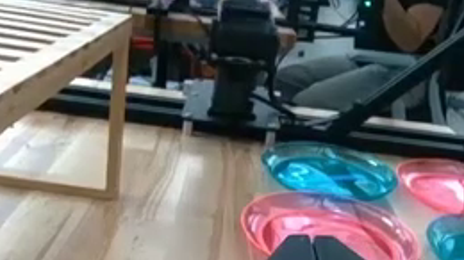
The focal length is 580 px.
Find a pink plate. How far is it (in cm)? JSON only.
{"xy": [286, 212], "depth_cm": 56.4}
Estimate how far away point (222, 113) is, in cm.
76.8
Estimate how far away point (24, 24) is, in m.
0.403
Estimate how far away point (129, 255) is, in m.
0.461
